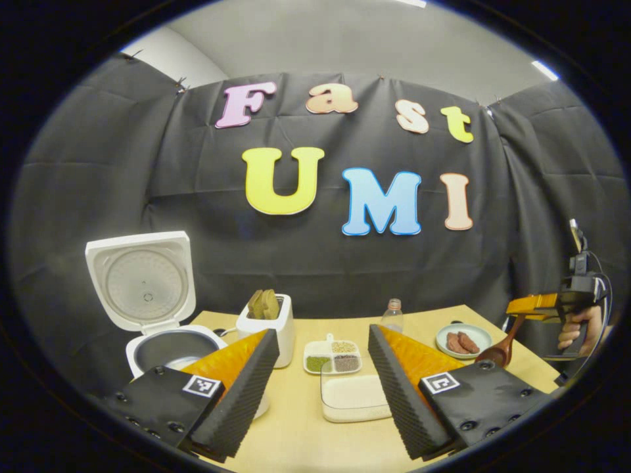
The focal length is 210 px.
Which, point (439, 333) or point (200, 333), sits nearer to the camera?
point (200, 333)

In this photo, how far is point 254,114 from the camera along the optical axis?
2.826 feet

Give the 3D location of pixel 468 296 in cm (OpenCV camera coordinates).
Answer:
(86.7, 38.5, 91.2)

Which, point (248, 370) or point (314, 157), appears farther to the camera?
point (314, 157)

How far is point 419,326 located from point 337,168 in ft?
2.779

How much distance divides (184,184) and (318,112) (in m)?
0.777

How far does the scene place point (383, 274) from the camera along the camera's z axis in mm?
920

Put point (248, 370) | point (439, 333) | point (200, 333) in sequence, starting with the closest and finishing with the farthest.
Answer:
1. point (248, 370)
2. point (200, 333)
3. point (439, 333)

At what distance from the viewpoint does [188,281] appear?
450 mm

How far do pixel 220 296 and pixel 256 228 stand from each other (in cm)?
43.3

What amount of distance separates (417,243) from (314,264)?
493mm

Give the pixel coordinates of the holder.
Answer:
(272,326)

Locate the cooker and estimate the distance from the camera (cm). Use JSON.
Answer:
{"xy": [173, 345], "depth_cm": 37.9}

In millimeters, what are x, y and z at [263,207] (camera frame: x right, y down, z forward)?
(-230, -146, 894)

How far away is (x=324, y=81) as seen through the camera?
2.775 ft

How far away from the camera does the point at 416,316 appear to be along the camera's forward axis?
0.790m

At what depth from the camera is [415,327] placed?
2.291 ft

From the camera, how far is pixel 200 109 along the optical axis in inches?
33.14

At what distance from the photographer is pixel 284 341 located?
0.503m

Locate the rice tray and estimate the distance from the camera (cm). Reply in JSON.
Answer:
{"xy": [351, 397], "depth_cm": 36.9}
